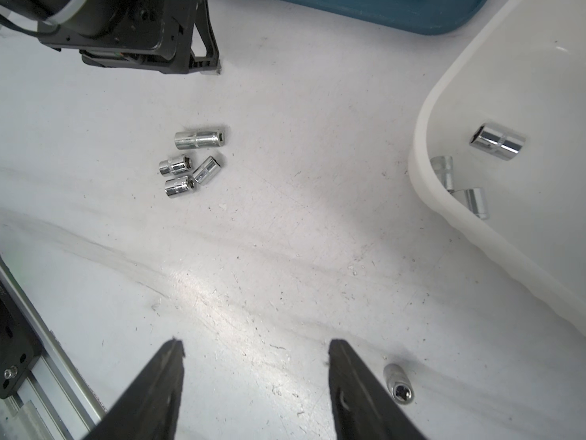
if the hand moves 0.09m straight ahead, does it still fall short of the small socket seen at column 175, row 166 yes
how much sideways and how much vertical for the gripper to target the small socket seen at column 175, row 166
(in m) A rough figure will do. left by 0.08m, up by 0.00m
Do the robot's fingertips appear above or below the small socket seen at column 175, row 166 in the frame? below
